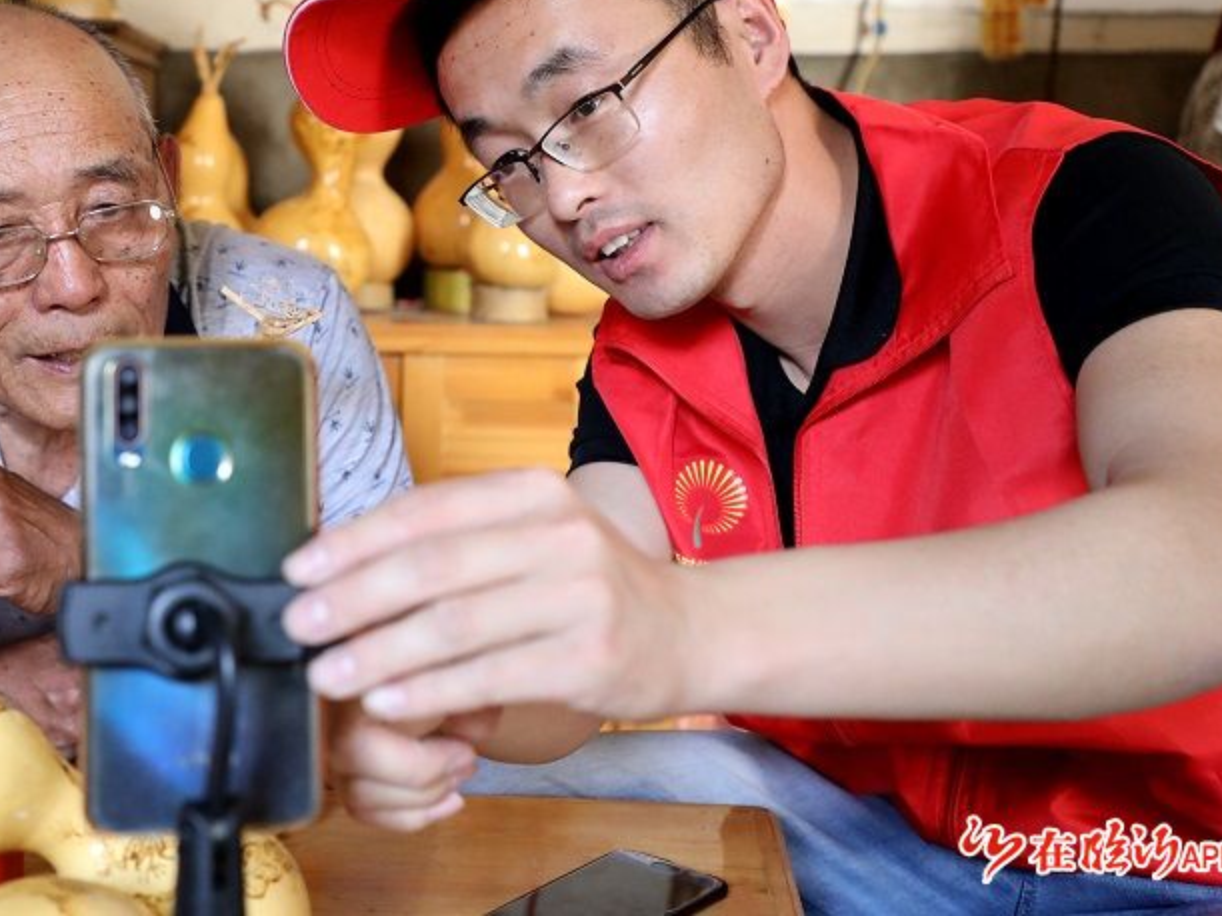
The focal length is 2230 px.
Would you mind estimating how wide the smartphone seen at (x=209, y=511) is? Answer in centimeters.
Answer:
To grasp the smartphone seen at (x=209, y=511), the gripper must open about 7 centimeters.
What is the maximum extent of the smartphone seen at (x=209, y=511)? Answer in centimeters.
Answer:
From one end to the other, the smartphone seen at (x=209, y=511) is roughly 16 centimeters.
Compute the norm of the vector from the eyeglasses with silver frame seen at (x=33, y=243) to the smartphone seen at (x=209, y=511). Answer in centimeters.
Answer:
The straight-line distance between the eyeglasses with silver frame seen at (x=33, y=243) and the smartphone seen at (x=209, y=511) is 45 centimeters.
